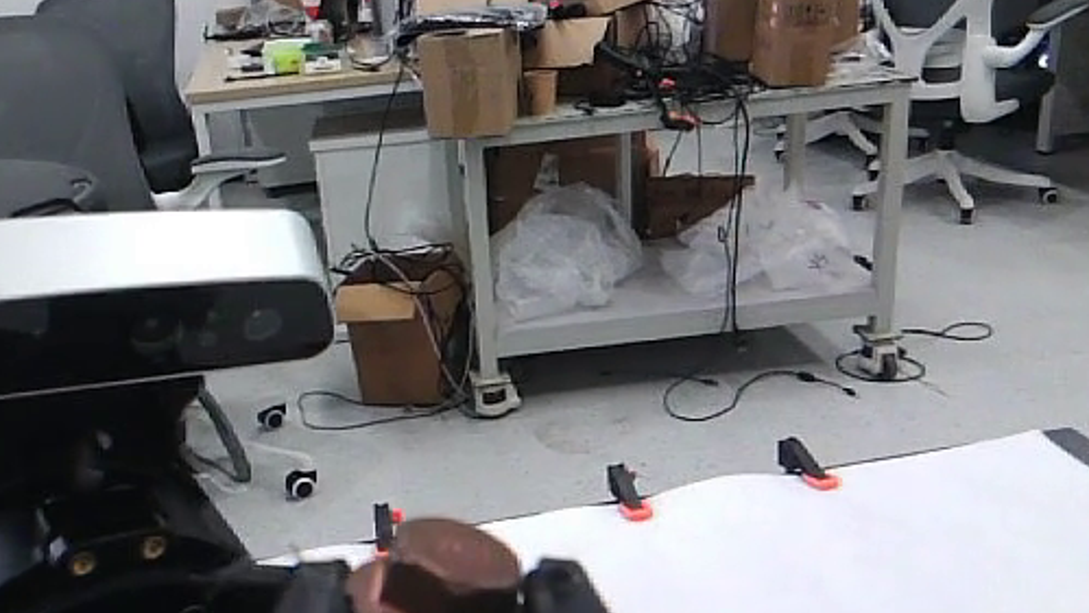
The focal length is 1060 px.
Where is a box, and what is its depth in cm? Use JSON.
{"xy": [470, 66], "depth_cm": 210.2}
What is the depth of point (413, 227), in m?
2.77
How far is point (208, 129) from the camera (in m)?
2.92
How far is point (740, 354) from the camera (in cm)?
261.0
